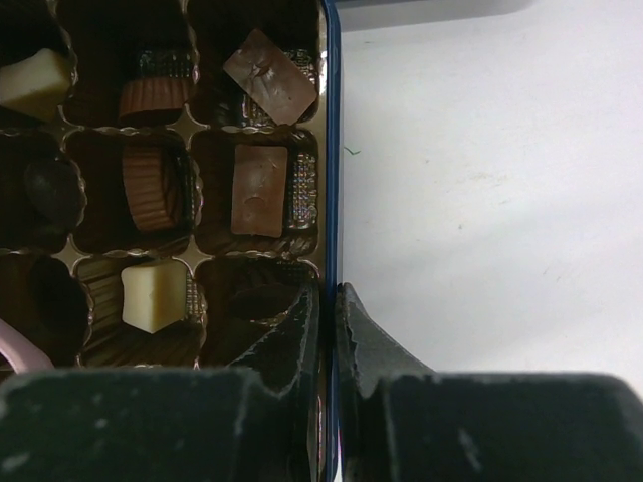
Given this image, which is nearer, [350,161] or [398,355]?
[398,355]

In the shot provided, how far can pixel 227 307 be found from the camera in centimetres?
19.5

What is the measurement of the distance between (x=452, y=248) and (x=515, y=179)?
0.059m

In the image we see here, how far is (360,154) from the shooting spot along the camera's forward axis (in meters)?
0.241

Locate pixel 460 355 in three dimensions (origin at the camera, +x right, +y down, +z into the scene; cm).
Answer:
(8.7, 7.2, 26.8)

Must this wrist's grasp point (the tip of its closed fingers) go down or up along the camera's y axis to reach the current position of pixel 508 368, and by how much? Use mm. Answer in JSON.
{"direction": "down", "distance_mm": 65}

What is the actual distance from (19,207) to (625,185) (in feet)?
1.130

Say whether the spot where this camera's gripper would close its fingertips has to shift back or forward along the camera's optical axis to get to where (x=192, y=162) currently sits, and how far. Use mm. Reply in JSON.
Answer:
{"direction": "forward", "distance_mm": 28}

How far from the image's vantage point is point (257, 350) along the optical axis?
0.286 ft

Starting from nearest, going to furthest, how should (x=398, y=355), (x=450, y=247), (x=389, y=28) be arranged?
(x=398, y=355), (x=389, y=28), (x=450, y=247)

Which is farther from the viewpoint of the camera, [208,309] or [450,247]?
[450,247]

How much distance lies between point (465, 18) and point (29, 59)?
21.8cm

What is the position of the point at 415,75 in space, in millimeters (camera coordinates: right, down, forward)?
(53, -93, 242)

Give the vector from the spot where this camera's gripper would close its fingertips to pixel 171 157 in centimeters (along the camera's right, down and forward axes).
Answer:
(-7.0, -5.5, 4.8)

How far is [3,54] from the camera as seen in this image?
18.1 centimetres

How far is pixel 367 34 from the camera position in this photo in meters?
0.234

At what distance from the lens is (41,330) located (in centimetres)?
18.8

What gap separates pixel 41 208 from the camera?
0.637ft

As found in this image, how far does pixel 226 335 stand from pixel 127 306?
0.153ft

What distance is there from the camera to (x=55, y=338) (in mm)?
190

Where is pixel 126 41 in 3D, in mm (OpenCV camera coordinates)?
(-85, -86, 190)

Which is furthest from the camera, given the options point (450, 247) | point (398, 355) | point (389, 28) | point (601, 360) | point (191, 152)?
point (601, 360)

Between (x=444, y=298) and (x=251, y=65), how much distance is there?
0.170 m

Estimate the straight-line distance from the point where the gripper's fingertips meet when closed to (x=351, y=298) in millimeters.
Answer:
27

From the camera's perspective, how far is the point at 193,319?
0.201m

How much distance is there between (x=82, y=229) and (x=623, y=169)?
0.317 m
